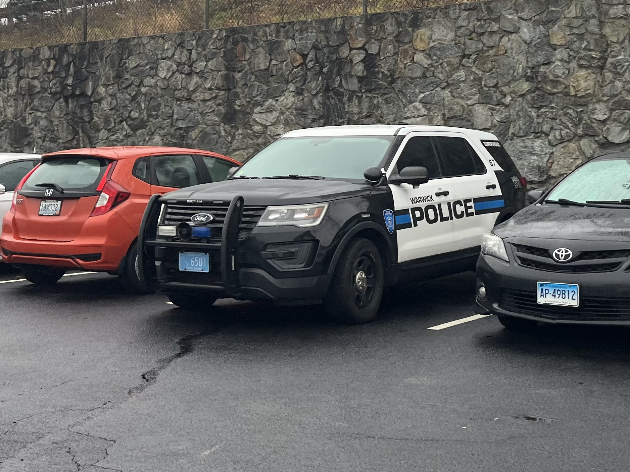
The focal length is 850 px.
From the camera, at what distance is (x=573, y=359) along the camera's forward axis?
6.16m

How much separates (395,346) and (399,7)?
31.4ft

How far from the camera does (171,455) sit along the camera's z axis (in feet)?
13.9

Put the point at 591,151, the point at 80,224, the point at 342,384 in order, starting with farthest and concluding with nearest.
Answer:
the point at 591,151
the point at 80,224
the point at 342,384

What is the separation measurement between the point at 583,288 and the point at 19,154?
7586mm

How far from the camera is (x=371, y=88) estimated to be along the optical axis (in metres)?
14.7

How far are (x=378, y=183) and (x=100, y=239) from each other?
2.95 metres

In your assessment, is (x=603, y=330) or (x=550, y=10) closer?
(x=603, y=330)

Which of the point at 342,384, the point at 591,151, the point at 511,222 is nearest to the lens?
the point at 342,384

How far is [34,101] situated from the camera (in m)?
18.6

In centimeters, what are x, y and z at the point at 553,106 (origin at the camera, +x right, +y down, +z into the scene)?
(370, -202, 1314)

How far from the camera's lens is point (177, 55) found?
16.8 metres

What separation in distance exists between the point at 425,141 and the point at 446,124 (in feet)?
18.8

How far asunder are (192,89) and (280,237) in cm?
1029

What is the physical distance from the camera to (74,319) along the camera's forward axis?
7.78m

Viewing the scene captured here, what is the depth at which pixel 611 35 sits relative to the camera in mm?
12757

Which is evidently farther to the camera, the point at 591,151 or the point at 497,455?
the point at 591,151

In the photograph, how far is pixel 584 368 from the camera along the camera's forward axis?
5.89m

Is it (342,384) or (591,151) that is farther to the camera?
(591,151)

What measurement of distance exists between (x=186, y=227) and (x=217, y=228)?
1.03ft

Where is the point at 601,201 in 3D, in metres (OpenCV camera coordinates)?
(2.38, -0.29, 7.03)

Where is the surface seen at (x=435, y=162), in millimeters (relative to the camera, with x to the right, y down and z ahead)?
(1211, -742, 8539)

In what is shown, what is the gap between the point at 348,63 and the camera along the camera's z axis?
14.9 m
